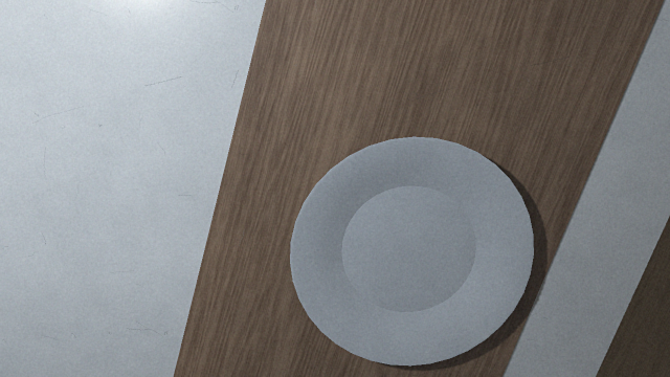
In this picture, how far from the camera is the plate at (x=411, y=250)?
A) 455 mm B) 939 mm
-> A
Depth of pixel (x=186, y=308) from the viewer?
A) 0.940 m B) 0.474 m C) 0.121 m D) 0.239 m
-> B
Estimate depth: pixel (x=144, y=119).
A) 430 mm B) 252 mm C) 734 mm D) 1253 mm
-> A
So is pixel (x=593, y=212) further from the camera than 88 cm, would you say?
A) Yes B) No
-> B
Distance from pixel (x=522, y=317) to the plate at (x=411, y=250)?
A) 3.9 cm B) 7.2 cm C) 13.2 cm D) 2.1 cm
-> C
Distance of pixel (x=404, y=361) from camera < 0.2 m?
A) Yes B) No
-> B
